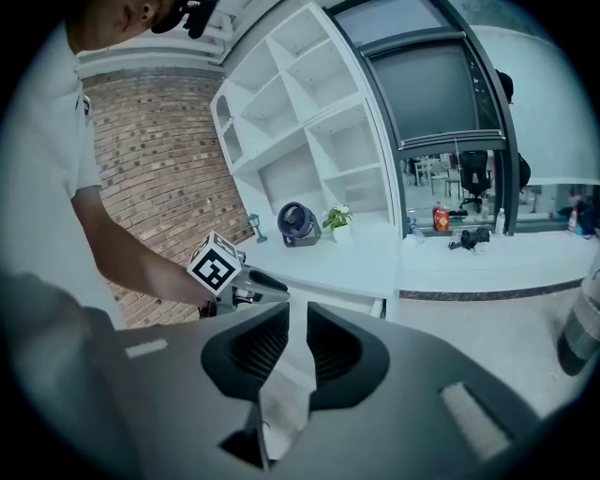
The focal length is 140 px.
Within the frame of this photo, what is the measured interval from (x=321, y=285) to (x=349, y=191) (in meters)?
0.699

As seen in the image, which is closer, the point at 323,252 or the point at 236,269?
the point at 236,269

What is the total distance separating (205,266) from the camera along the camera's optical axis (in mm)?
195

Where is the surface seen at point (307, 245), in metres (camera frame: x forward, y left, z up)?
(0.616, -0.033, -0.038)

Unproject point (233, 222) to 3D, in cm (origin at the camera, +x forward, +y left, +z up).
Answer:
(112.4, 55.8, 11.6)

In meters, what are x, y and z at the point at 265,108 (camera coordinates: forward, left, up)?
(0.713, 0.222, 0.823)

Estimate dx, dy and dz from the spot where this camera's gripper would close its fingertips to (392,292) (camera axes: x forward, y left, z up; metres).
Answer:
(0.152, -0.202, -0.067)

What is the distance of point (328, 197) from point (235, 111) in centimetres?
81.5

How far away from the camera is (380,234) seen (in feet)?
1.595

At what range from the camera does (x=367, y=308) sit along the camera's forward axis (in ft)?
1.212

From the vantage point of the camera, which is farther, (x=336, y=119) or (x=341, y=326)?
(x=336, y=119)

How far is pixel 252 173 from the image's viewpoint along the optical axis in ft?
3.631

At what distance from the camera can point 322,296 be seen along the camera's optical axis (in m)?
0.480

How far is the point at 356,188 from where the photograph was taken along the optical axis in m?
0.834

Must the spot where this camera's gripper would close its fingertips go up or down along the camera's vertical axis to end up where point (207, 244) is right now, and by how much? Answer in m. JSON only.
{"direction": "up", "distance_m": 0.041}

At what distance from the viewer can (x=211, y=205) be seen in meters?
0.975

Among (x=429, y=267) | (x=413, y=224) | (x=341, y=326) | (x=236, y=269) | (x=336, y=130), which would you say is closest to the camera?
(x=341, y=326)

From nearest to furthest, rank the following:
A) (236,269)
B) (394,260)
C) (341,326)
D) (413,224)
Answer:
(341,326)
(236,269)
(394,260)
(413,224)

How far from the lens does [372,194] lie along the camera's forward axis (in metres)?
0.794

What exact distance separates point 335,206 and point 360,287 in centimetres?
30.5

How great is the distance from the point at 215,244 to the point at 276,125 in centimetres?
101.4

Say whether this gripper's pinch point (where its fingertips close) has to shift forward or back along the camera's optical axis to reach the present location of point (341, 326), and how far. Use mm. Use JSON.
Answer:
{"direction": "back", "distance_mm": 37}

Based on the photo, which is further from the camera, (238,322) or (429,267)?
(429,267)

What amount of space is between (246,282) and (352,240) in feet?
1.367

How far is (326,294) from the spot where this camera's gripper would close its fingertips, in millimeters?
417

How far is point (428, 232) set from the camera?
903 mm

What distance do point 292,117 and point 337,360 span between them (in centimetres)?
108.9
